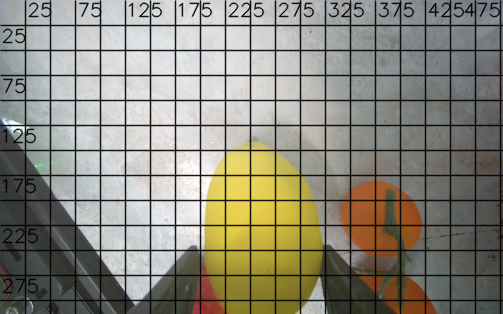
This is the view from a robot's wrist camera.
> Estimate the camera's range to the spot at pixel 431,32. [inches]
Approximately 4.5 inches.
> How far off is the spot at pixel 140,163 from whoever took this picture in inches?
Approximately 5.1 inches.
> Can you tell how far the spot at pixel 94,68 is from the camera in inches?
Approximately 4.8 inches.
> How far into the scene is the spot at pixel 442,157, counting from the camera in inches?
Approximately 4.9 inches.
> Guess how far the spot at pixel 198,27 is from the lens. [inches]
Approximately 4.6 inches.
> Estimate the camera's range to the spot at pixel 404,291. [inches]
Approximately 4.2 inches.
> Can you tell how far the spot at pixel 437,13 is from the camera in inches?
Approximately 4.5 inches.
